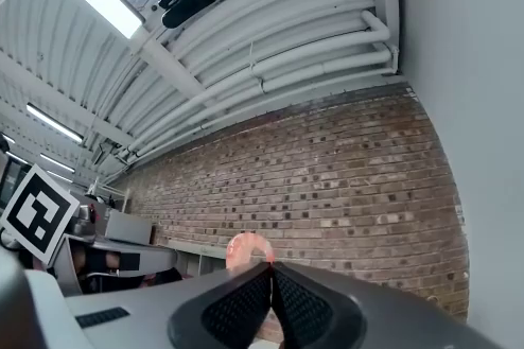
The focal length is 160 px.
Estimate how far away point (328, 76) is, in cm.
105.4
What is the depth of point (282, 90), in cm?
120.6
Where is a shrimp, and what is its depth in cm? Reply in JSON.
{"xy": [239, 251], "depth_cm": 12.1}
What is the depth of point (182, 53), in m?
1.103
